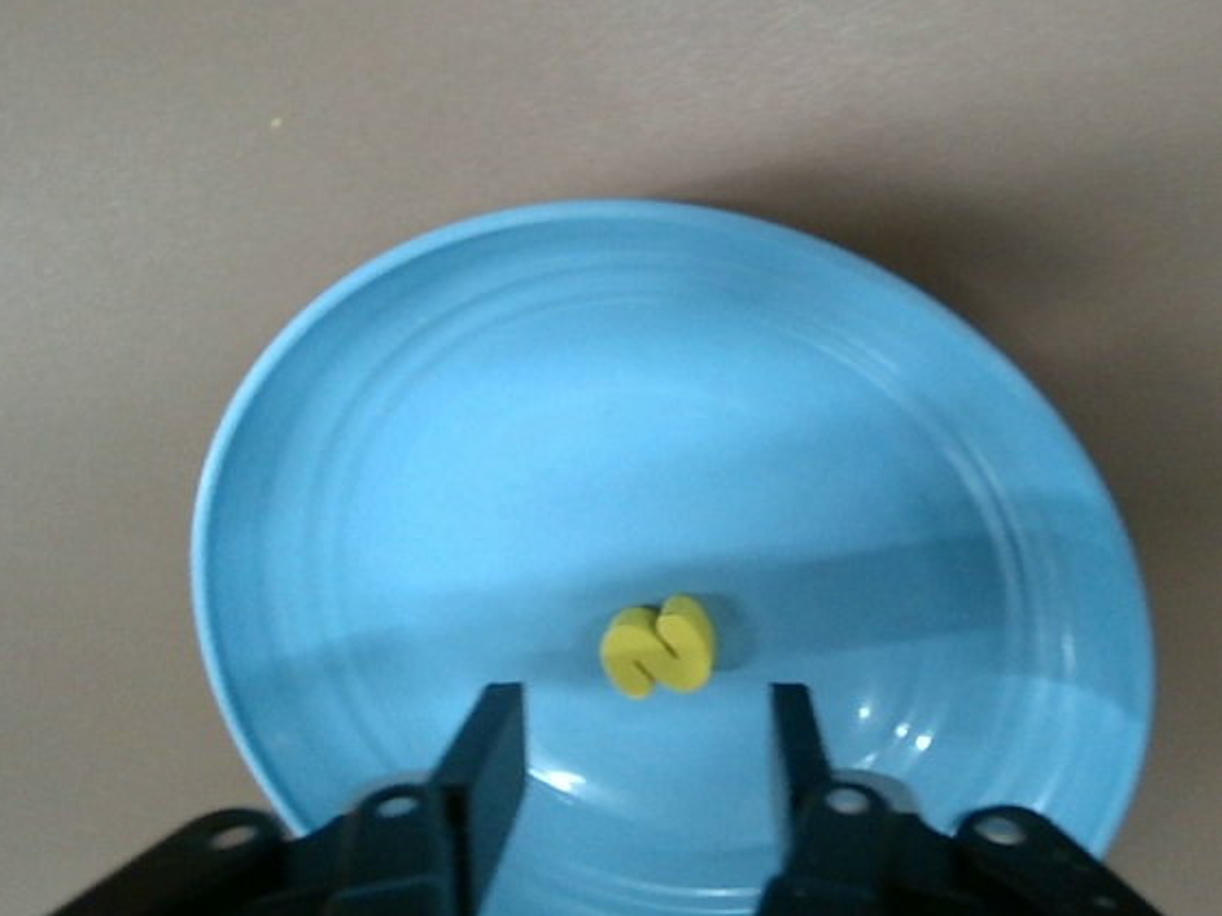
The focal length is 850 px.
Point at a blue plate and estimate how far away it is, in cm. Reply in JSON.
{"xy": [383, 442], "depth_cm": 17.9}
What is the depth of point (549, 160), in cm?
16.4
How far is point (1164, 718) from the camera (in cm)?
18.1
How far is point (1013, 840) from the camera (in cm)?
10.4
